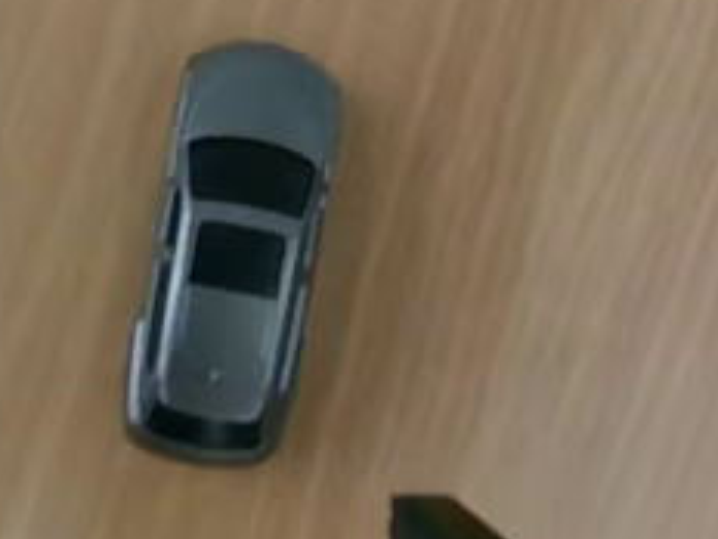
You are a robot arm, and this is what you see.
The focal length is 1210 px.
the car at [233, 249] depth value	18.1 cm
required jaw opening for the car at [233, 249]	2.4 cm
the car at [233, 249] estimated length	6.6 cm
